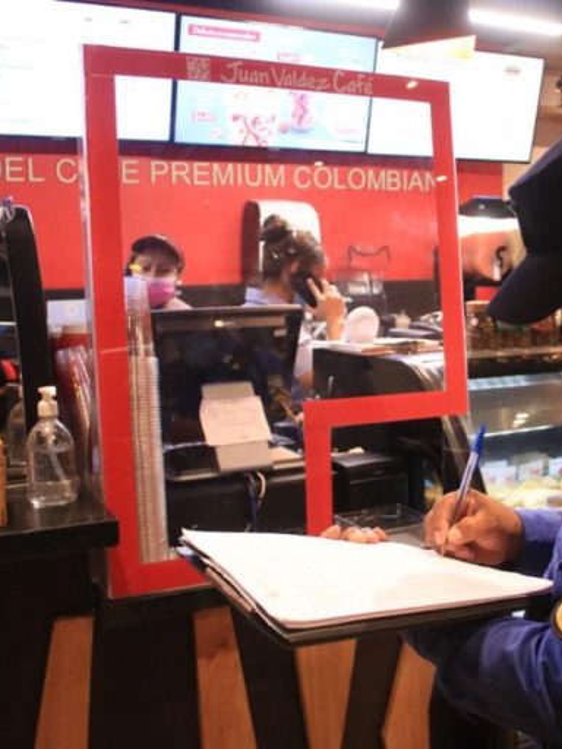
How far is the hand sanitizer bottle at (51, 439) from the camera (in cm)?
161.1
